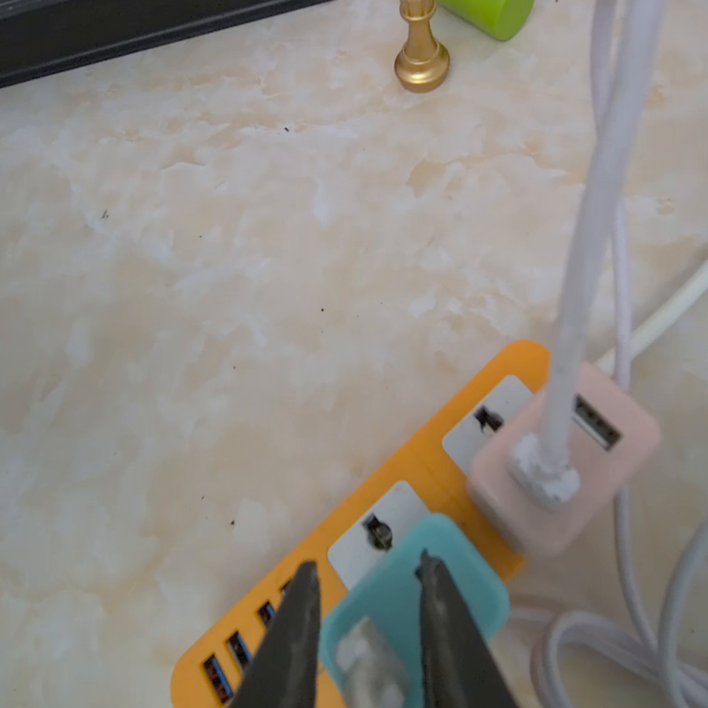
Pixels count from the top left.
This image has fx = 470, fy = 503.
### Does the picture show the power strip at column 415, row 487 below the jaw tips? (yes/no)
No.

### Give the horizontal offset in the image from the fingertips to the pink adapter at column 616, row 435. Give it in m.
0.054 meters to the right, more or less.

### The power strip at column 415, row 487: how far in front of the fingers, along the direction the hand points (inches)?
1.9 inches in the pointing direction.

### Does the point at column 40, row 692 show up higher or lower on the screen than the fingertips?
The point at column 40, row 692 is lower in the image.

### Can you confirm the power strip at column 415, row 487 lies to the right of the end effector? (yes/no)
yes

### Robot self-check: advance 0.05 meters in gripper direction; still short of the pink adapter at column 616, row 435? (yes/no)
no

